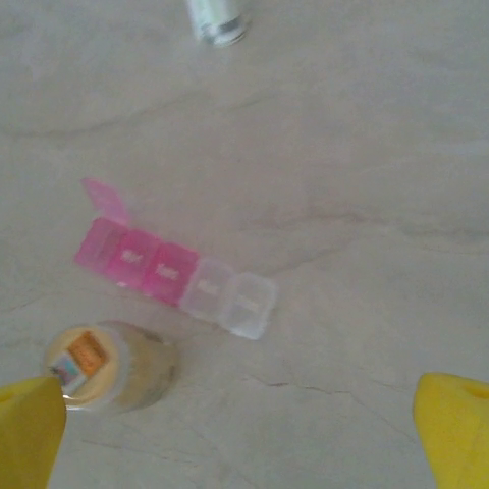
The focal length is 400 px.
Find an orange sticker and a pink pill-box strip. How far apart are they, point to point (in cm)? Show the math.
Orange sticker: pixel (86, 350), depth ≈ 18.8 cm
Pink pill-box strip: pixel (169, 272), depth ≈ 27.2 cm
Difference across the image ≈ 4.1 cm
Depth difference = 27.2 − 18.8 = 8.4 cm
Distance = √(difference across the image² + depth difference²) = √(4.1² + 8.4²) = 9.3 cm
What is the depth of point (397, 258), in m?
0.28
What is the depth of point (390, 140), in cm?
30.6
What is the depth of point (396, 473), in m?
0.24
